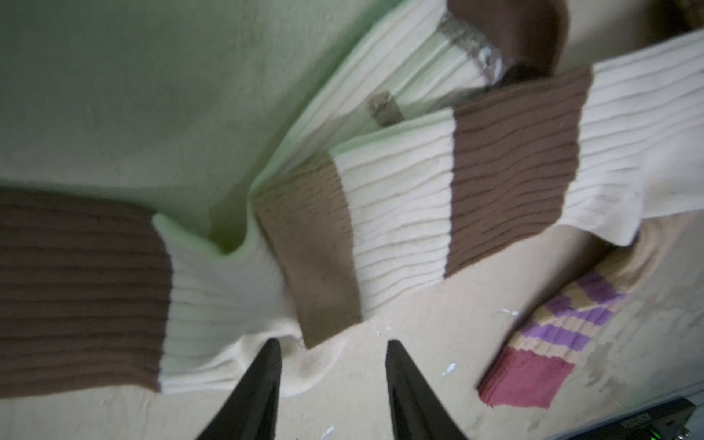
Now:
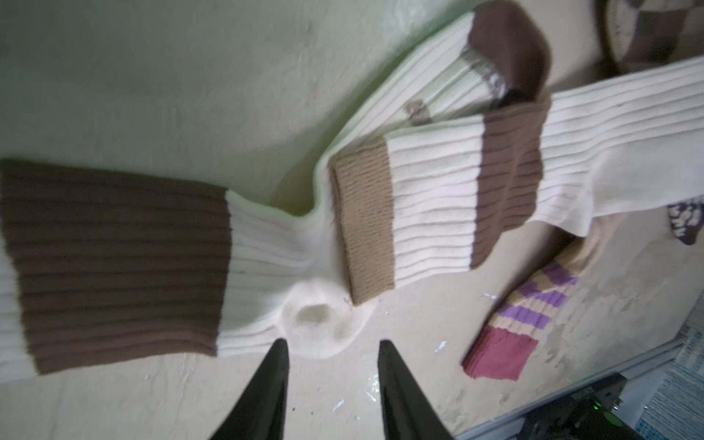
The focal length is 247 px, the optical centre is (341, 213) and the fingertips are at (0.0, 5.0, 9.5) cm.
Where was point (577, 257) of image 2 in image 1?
[625, 268]
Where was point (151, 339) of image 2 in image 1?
[88, 371]
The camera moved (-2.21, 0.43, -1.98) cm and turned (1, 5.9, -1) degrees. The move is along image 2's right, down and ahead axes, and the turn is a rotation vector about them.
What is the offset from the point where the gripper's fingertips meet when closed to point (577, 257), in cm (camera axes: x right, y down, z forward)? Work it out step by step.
In image 1: (625, 268)
Lens distortion: small
Corrected for the turn = (625, 268) rotated by (-1, -5.9, 1) degrees = (572, 271)
Shift in y = 271 - 257 = 14 px
Pixels from centre = 271 - 213 = 58 px
Depth = (focal length * move down - pixels from centre * move ahead) / shift = (247 * 0.43 - 58 * (-1.98)) / 14 = (106.21 - (-114.84)) / 14 = 221.05 / 14 = 15.8 cm
Right of the camera ~ 15.2 cm
Down from the camera ~ 2.6 cm
Offset = (right, down, depth) - fingertips = (15.2, 2.6, 15.8) - (0.0, 5.0, 9.5) = (15.2, -2.4, 6.3) cm
If I closed now, would that point be between the fingertips? no
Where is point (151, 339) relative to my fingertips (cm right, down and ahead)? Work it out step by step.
In image 1: (88, 371)
Lens distortion: small
Corrected for the turn = (88, 371) rotated by (-1, -5.9, 1) degrees = (22, 392)
Shift in x = 22 - 151 = -129 px
Pixels from centre = 22 - 341 = -319 px
Depth = (focal length * move right - pixels from centre * move ahead) / shift = (247 * (-2.21) - (-319) * (-1.98)) / (-129) = (-545.87 - 631.62) / (-129) = -1177.49 / (-129) = 9.1 cm
Right of the camera ~ -7.1 cm
Down from the camera ~ 4.4 cm
Offset = (right, down, depth) - fingertips = (-7.1, 4.4, 9.1) - (0.0, 5.0, 9.5) = (-7.1, -0.6, -0.4) cm
If I closed now, would that point be between the fingertips? no
